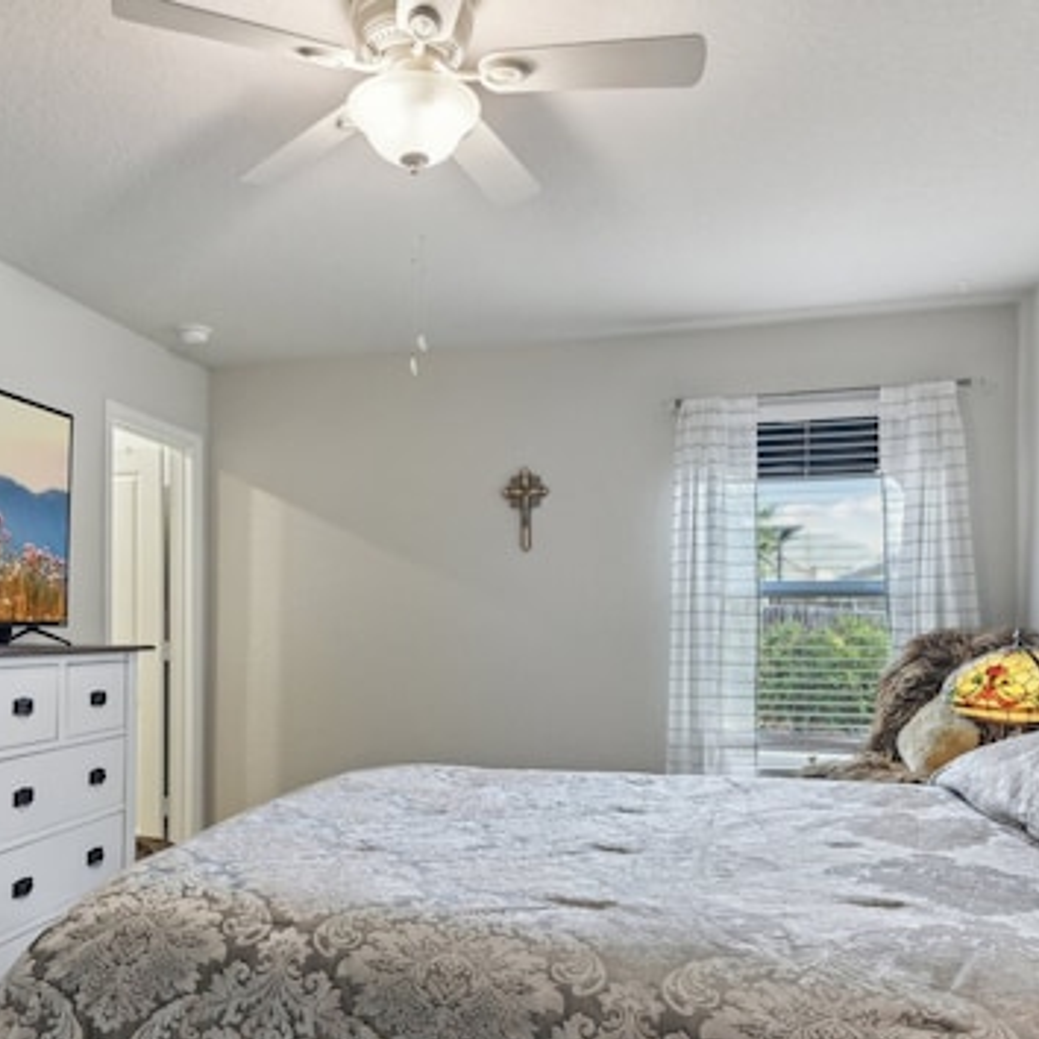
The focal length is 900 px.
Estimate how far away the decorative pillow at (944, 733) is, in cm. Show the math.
Edge pixels: (904, 771), (977, 725)
Actual size ≈ 28.8 cm
Apparent size = √((977 − 904)² + (771 − 725)²) = 86 px
Depth = focal length × actual size ÷ apparent size = 900 × 28.8 ÷ 86 = 301.4 cm
